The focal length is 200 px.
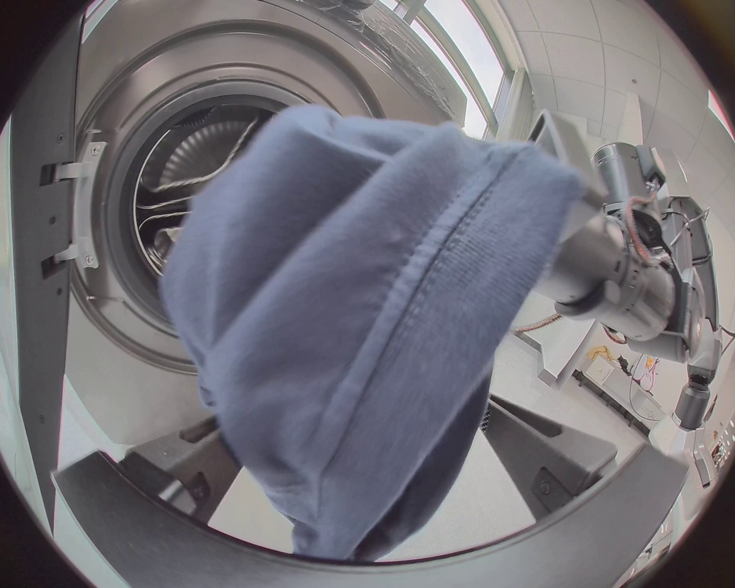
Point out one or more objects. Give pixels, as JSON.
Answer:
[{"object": "hanging cloth", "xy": [360, 306]}]

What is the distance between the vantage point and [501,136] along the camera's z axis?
4.478 ft

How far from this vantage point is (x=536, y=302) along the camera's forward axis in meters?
1.871

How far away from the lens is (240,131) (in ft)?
1.034

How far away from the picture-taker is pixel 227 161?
0.324 meters

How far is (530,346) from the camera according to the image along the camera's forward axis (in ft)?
6.247

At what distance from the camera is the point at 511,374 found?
1141 millimetres
